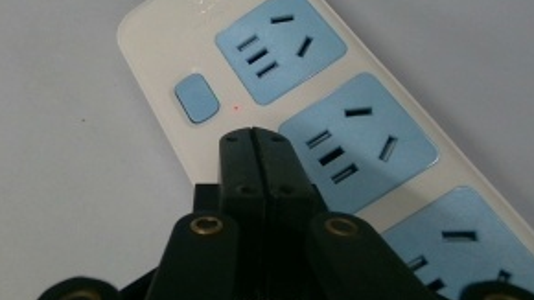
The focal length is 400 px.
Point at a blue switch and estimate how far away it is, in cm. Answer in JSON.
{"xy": [194, 92], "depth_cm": 13.8}
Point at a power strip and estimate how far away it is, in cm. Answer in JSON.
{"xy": [245, 56], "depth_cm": 13.6}
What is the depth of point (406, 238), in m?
0.105
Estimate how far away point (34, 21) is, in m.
0.214
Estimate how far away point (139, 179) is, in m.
0.165
